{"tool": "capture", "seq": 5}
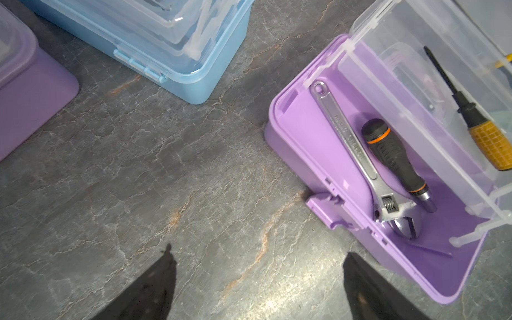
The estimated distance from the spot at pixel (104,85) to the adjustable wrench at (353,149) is 34 centimeters.
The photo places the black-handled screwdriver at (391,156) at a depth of 25 centimeters.
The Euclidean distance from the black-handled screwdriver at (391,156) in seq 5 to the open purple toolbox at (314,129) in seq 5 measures 11 centimeters.
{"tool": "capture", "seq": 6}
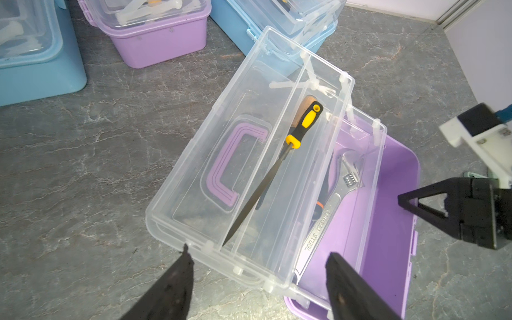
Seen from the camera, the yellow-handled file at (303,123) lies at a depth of 23 centimeters.
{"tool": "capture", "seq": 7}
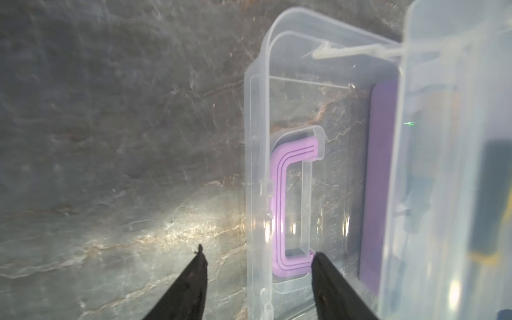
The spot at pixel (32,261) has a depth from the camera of 11 centimeters.
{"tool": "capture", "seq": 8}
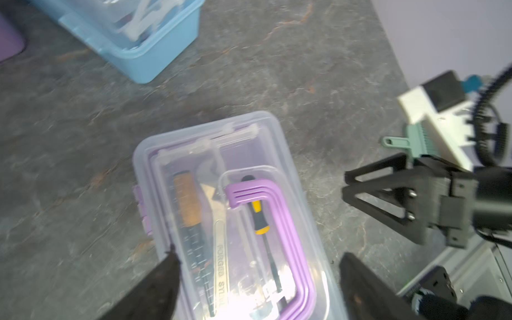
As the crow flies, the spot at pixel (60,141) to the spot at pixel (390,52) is 71 centimeters.
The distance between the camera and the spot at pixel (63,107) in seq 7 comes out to 11 centimeters.
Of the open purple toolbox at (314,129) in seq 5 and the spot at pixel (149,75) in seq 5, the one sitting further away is the open purple toolbox at (314,129) in seq 5.
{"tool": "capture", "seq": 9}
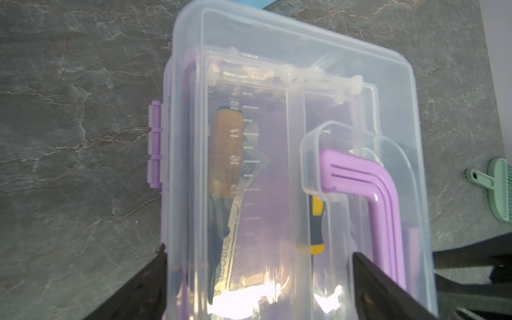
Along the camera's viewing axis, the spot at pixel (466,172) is 36 centimeters out.
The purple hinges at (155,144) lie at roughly 11 centimeters from the camera.
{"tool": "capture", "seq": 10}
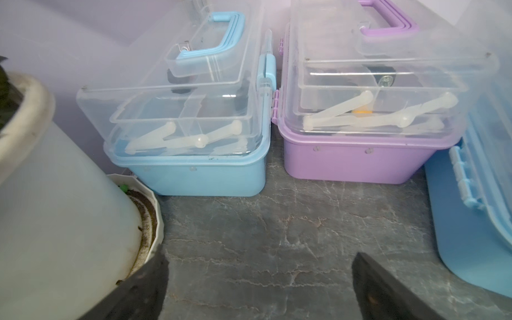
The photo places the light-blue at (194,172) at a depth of 18 centimeters.
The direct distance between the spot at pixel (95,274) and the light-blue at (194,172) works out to 10 centimeters.
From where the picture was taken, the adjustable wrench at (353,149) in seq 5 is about 27 centimeters away.
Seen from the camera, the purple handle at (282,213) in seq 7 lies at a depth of 19 centimeters.
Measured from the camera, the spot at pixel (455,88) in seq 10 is 14 centimeters away.
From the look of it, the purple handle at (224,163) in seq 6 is 29 centimeters from the camera.
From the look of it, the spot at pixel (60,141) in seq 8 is 24 centimeters from the camera.
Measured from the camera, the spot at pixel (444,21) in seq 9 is 39 centimeters away.
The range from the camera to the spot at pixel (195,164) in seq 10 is 17 centimeters.
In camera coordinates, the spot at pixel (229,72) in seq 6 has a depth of 35 centimeters.
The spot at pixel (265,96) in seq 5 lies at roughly 27 centimeters from the camera.
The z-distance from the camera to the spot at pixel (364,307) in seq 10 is 9 centimeters.
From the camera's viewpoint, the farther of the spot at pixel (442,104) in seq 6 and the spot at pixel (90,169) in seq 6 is the spot at pixel (442,104) in seq 6.
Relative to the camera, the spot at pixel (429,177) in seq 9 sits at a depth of 32 centimeters.
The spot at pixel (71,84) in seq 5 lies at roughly 21 centimeters from the camera.
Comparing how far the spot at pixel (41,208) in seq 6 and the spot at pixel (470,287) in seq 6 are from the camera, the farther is the spot at pixel (470,287) in seq 6.
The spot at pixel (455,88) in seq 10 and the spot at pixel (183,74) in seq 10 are 22 centimeters apart.
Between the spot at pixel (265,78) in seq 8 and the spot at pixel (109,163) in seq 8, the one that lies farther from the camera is the spot at pixel (265,78) in seq 8.
